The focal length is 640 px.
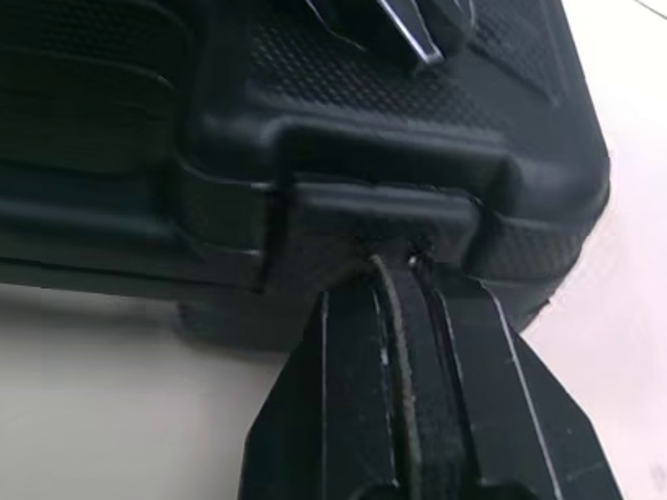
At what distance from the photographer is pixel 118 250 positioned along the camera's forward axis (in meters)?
0.10

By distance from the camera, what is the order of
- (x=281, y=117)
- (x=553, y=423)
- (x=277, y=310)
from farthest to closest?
(x=277, y=310) → (x=281, y=117) → (x=553, y=423)

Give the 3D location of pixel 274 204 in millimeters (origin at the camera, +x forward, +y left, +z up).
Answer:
(88, 8, 6)

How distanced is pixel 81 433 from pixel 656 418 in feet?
0.37

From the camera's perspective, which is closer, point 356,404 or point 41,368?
point 356,404

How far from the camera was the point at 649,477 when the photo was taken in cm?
12.3

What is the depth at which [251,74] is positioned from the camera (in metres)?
0.09

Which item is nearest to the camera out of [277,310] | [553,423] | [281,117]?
[553,423]

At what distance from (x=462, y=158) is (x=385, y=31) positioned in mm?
20

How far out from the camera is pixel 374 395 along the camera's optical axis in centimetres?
6.1

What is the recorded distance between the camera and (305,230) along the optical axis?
90 millimetres

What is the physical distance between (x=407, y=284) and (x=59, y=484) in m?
0.07

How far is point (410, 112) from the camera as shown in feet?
0.29

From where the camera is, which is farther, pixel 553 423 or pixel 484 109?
pixel 484 109

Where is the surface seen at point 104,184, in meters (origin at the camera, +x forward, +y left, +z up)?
(0.096, 0.034, 0.010)

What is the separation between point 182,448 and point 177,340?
21mm

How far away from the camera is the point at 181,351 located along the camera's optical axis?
0.12 m

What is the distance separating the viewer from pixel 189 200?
0.09m

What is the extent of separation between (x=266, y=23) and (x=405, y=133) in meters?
0.03

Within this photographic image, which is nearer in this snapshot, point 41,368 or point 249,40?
point 249,40

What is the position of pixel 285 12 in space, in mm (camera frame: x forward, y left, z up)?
(92, 7, 33)

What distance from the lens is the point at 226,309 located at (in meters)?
0.11
